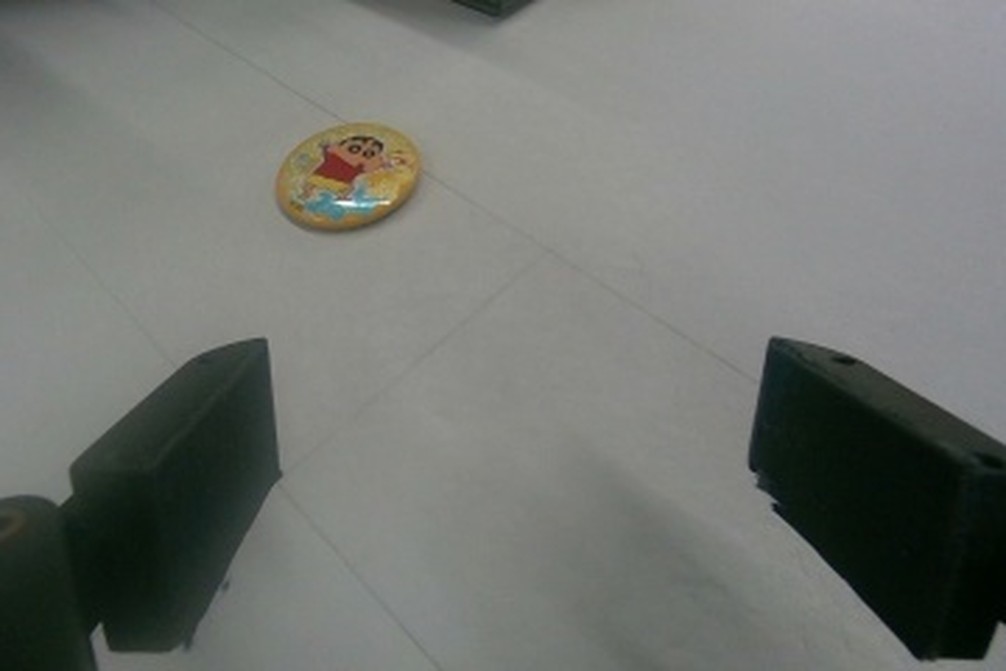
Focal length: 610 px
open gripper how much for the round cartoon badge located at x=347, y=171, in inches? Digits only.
1.7
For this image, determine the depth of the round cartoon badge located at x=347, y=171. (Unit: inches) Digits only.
7.1
